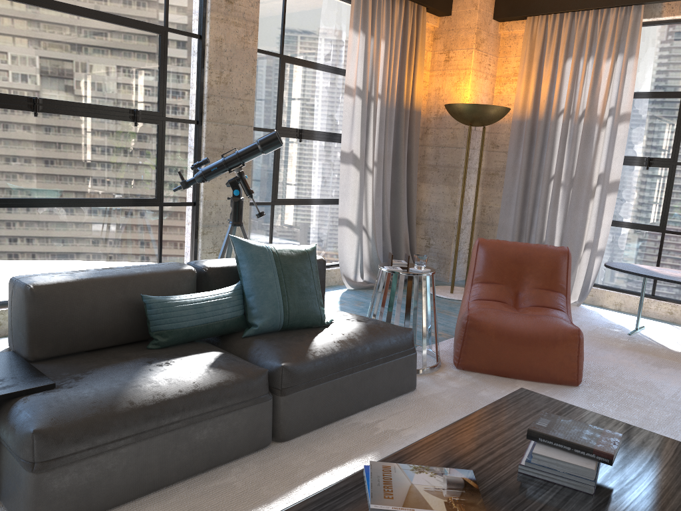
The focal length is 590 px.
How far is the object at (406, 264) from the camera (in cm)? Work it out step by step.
Edges: (384, 266), (429, 268)
Real size: about 28.3 cm
Size in the image = sqrt((429 - 384)^2 + (268 - 266)^2) = 45 px
Depth = focal length * real size / size in the image = 590 * 28.3 / 45 = 371.0 cm
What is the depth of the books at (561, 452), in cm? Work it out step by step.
Edges: (527, 436), (613, 463)
Real size: about 30.0 cm
Size in the image = sqrt((613 - 527)^2 + (463 - 436)^2) = 90 px
Depth = focal length * real size / size in the image = 590 * 30.0 / 90 = 196.7 cm
